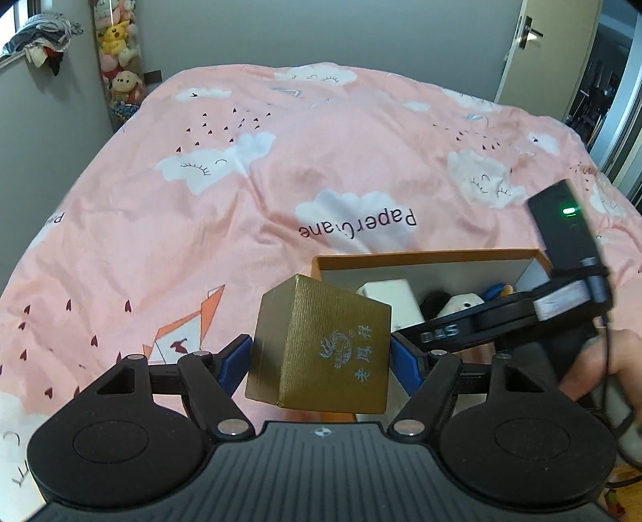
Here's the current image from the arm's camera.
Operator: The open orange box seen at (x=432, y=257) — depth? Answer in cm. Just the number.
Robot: 27
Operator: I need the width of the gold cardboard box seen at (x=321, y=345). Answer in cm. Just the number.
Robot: 6
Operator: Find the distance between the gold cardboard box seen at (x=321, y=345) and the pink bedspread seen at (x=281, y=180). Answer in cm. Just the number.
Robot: 32
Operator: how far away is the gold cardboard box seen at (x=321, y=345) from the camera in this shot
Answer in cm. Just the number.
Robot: 12
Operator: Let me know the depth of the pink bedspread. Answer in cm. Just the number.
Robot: 39
